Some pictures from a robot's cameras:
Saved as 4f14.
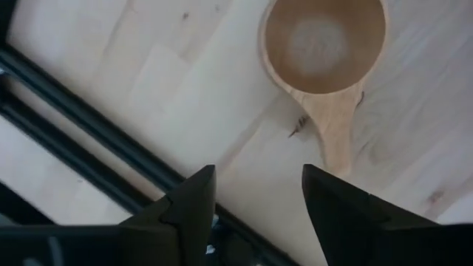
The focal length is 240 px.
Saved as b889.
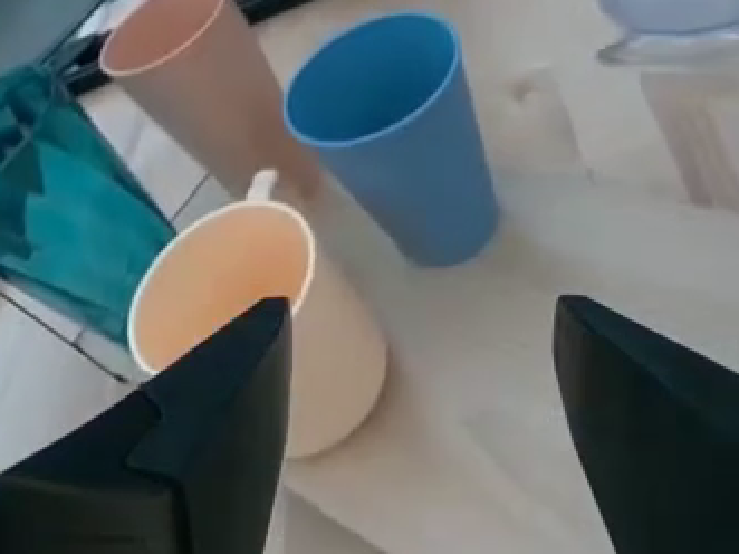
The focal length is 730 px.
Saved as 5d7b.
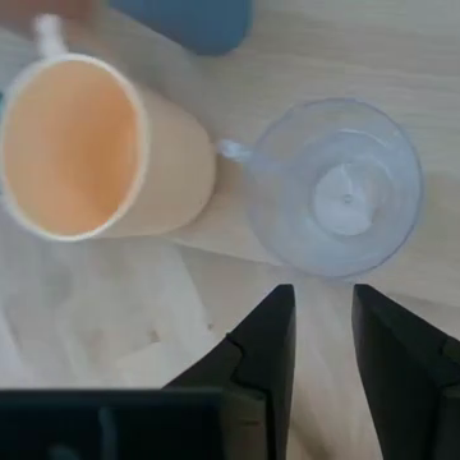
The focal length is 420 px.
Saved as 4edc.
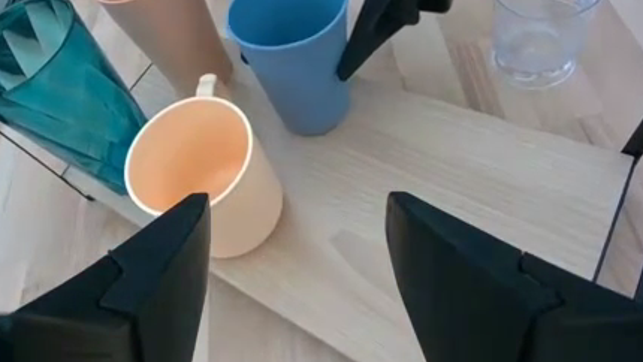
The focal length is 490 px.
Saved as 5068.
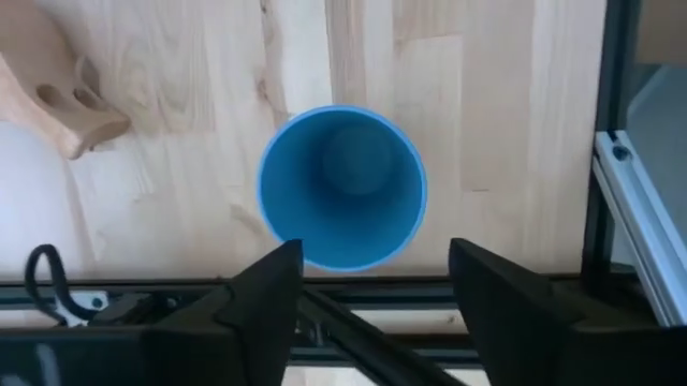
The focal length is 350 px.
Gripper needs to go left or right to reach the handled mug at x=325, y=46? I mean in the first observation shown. Right
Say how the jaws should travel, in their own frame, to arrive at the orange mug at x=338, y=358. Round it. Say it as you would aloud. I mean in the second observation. Left: two centimetres, down: ten centimetres, forward: fifteen centimetres
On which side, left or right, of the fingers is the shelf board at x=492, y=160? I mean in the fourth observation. Right
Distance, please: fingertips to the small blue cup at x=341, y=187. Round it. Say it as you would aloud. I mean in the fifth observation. Sixteen centimetres
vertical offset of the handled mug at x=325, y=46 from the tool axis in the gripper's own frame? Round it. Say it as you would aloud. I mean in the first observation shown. Up: six centimetres
